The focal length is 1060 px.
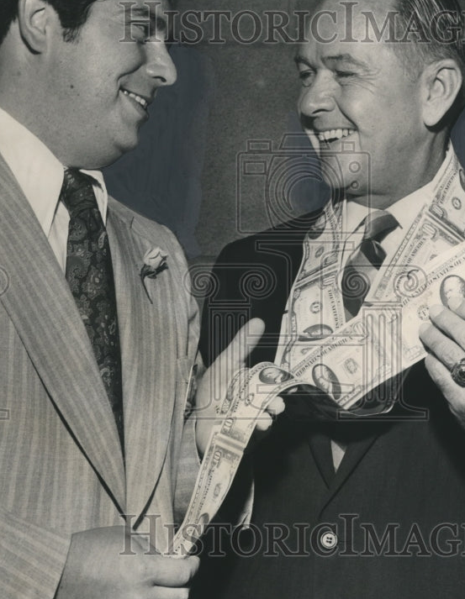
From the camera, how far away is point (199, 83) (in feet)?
7.96

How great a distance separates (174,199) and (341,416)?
2.03 feet

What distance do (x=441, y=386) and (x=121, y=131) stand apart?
2.93 feet

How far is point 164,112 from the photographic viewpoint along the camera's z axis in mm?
2389

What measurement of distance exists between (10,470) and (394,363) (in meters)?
0.85

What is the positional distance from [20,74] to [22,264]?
424mm

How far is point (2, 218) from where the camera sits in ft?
7.05

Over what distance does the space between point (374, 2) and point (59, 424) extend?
1164 mm

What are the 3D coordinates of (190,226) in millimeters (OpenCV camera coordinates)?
(-97, -168, 2428)

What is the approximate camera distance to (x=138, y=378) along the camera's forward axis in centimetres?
226

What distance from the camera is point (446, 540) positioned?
2.31 m

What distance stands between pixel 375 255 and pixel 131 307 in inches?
21.9

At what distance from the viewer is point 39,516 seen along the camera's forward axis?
6.96ft

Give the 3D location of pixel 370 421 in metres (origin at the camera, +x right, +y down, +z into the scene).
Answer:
(0.30, 0.27, 2.32)

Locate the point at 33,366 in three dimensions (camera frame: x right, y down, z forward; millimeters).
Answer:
(-405, 137, 2140)

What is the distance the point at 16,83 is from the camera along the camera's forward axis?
2.24 m

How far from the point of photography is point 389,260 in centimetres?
236

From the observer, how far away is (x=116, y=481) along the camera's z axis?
2.16 metres
